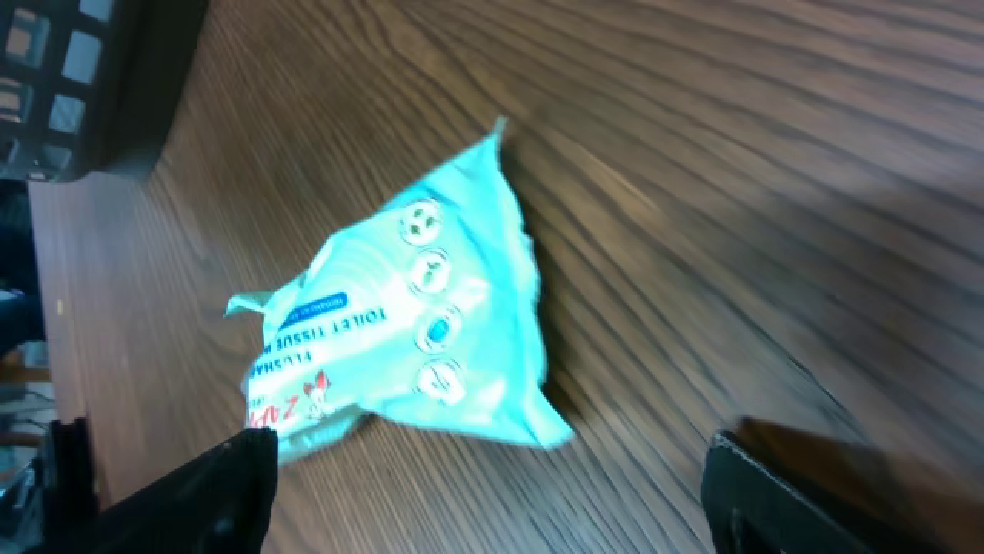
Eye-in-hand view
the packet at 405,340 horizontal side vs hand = left
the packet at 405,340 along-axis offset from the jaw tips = 43 mm
